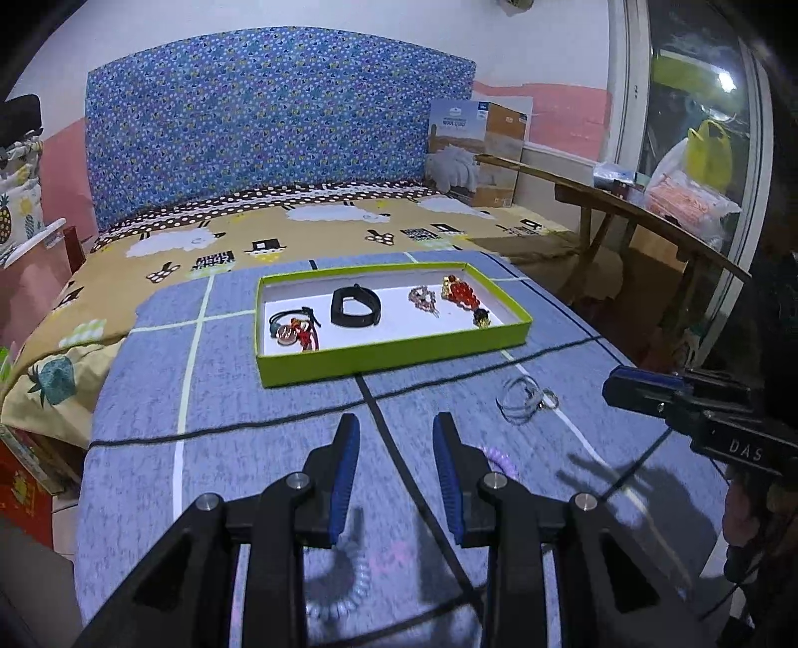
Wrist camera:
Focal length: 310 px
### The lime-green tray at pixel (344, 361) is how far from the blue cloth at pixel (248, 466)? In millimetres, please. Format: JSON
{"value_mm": 115}

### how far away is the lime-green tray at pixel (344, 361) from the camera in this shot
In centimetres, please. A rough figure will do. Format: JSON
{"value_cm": 25}

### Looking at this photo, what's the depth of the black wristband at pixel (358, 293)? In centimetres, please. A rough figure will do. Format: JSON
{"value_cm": 35}

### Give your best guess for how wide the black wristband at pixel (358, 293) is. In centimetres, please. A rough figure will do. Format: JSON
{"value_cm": 5}

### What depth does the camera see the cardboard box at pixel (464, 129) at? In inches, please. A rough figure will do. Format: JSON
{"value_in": 44}

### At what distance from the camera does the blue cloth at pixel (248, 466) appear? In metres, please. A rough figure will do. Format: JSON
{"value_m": 0.18}

